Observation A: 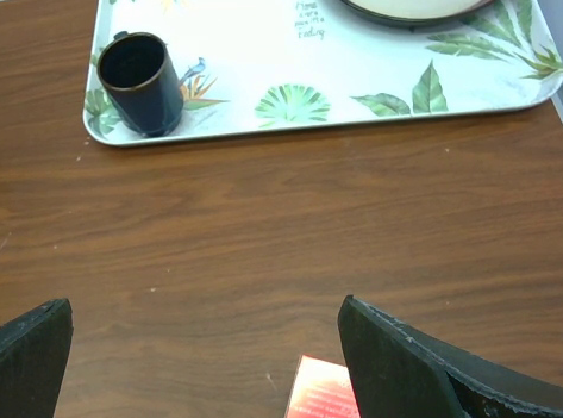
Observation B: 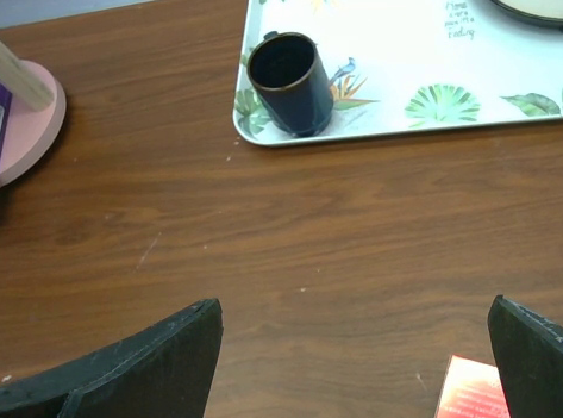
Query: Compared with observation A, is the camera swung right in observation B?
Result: No
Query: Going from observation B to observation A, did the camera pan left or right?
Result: Right
